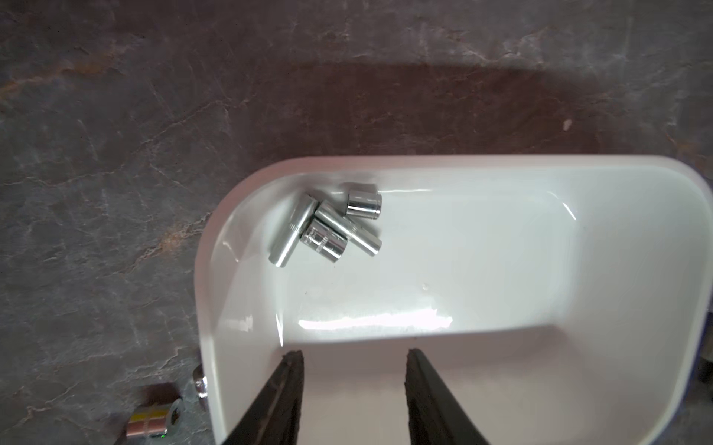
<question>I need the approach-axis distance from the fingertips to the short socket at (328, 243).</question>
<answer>7.1 cm.</answer>
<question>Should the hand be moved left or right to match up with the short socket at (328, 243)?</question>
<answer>Left.</answer>
